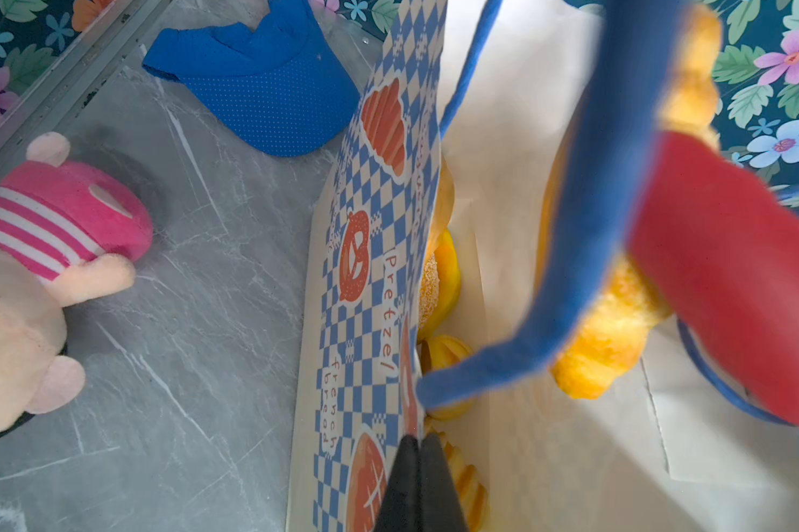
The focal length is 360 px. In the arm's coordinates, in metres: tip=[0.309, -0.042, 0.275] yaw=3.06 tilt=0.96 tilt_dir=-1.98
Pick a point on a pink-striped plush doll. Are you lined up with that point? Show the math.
Pink-striped plush doll: at (11, 286)
Where the gripper would land if lowered vertically: (323, 438)
Error right in the picture: about -0.179 m
Error up in the picture: about 0.078 m
Picture right, in the arm's axes = (cos(yaw), sin(yaw)) = (cos(3.06), sin(3.06)) = (-0.997, 0.082)
Picture up, in the arm's axes = (-sin(yaw), cos(yaw)) = (-0.082, -0.997)
Move = error right * picture right + error up * picture up = -0.179 * (-0.997, 0.082) + 0.078 * (-0.082, -0.997) = (0.172, -0.092) m
Target = tip + move = (0.309, -0.042) + (0.172, -0.092) = (0.481, -0.134) m
Length of the move = sqrt(0.172^2 + (-0.092)^2) = 0.195 m
Lined up (within 0.02 m)? 0.195 >= 0.02, so no
